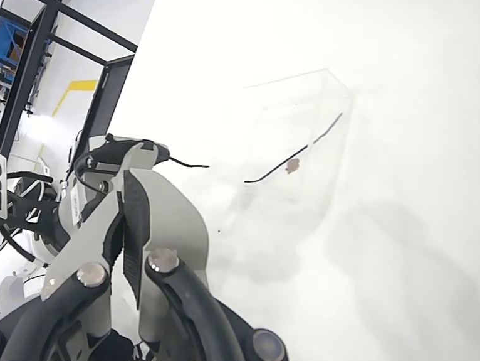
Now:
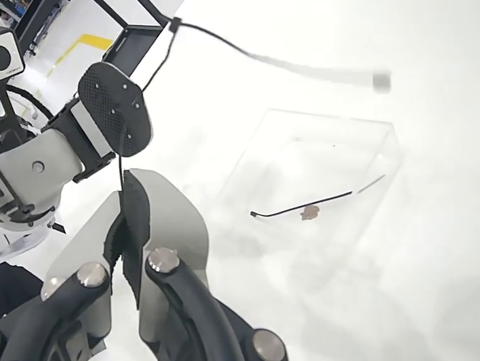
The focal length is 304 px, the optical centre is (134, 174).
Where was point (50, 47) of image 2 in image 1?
[44, 102]
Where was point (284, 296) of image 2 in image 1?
[290, 242]
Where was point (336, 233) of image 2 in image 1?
[316, 174]
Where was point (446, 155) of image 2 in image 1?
[383, 79]
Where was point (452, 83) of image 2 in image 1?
[373, 20]
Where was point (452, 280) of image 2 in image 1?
[418, 178]
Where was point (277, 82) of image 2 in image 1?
[237, 68]
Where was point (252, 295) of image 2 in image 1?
[265, 251]
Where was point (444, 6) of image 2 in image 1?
out of view
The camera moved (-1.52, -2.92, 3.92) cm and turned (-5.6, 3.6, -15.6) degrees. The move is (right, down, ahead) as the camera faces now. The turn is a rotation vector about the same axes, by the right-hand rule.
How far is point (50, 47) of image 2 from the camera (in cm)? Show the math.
Match in image 1: (44, 102)
Lens distortion: small
With the camera's turn undone = (44, 102) rotated by (5.6, -3.6, 15.6) degrees = (48, 43)
Shift in y = 43 − 47 = -4 px, too small to triangulate
Depth ≈ 355.5 cm
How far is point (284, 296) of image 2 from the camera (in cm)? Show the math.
Match in image 1: (290, 242)
Lens distortion: small
With the camera's turn undone = (290, 242) rotated by (5.6, -3.6, 15.6) degrees = (245, 245)
Shift in y = 245 − 296 = -51 px
Pixels from centre = 245 − 174 = 71 px
Depth = (focal length × move down − pixels from centre × move ahead) / shift = (304 × (-2.92) − 71 × 3.92) / (-51) = (-887.68 − 278.32) / (-51) = -1166 / (-51) = 22.9 cm
